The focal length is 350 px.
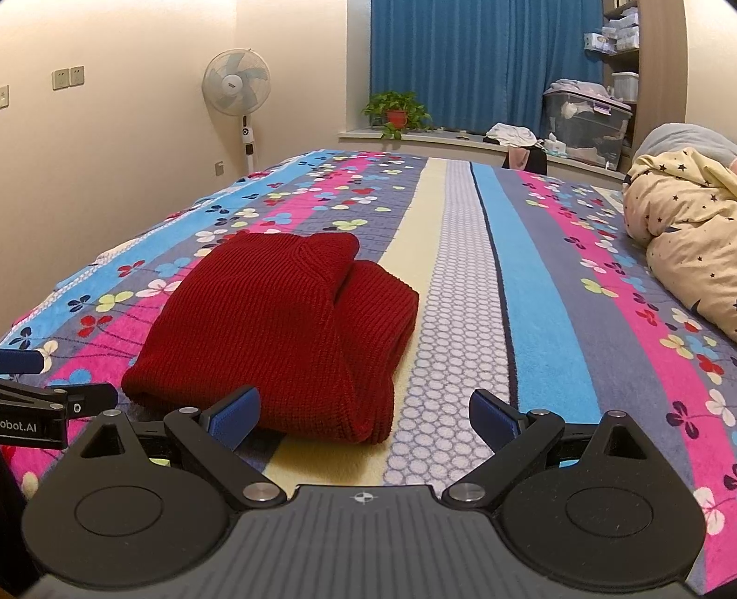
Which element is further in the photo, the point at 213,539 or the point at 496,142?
the point at 496,142

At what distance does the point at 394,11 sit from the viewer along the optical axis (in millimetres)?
1977

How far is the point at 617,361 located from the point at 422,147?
1874mm

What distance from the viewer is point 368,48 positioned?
2156mm

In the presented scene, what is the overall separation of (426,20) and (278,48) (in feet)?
3.71

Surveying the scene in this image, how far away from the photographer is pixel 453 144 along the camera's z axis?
190.4 cm

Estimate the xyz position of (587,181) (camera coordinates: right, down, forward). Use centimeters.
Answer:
(133.0, -72.7, 174.3)

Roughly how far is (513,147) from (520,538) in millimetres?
2149

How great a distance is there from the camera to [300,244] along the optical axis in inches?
15.77

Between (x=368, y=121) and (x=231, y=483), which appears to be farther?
(x=368, y=121)

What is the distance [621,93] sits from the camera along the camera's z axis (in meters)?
1.61

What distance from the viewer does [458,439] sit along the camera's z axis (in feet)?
0.92

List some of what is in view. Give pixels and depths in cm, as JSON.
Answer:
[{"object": "fleece blanket", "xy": [532, 285], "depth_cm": 52.9}]

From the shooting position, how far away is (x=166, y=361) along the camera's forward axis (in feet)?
0.89

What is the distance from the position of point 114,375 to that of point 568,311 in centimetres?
61.6

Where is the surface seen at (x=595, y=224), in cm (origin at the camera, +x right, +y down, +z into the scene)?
(68.8, -23.0, 88.1)

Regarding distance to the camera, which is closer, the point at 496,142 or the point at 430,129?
the point at 496,142

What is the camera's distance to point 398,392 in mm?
328
